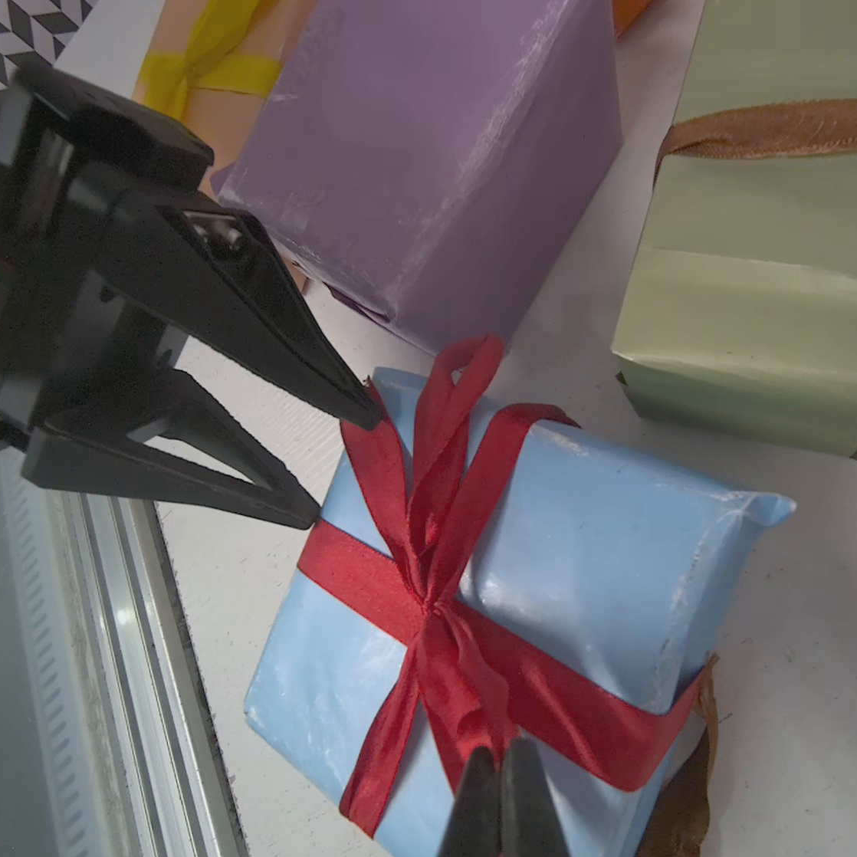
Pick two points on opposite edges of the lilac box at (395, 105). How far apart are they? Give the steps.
True size: about 15.0 cm
Edge pixels: (294, 46), (582, 214)
Size in pixels = sqrt((582 - 294)^2 + (214 - 46)^2) = 333 px
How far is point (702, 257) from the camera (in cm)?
16.0
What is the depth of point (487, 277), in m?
0.22
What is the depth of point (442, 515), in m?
0.16
